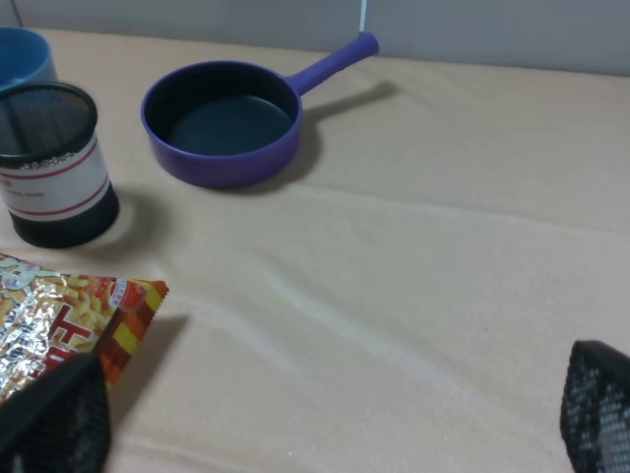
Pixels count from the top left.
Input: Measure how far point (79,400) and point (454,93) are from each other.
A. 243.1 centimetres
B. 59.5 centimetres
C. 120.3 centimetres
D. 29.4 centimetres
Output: B
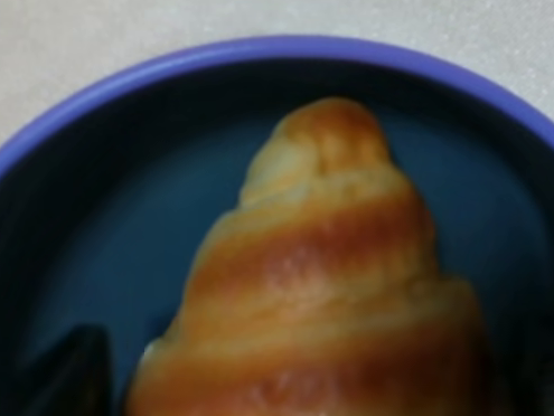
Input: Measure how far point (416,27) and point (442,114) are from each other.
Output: 2.3 centimetres.
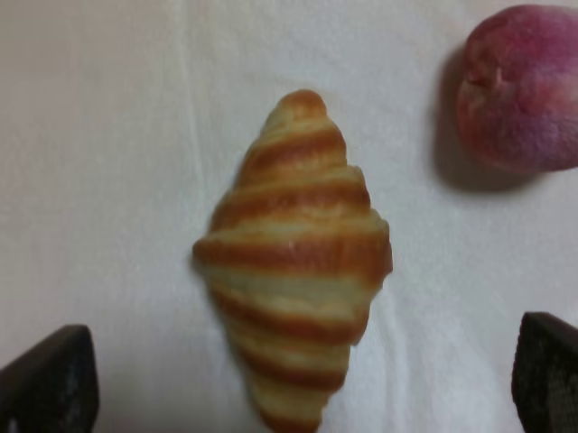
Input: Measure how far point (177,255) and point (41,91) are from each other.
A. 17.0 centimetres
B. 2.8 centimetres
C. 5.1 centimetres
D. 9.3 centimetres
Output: D
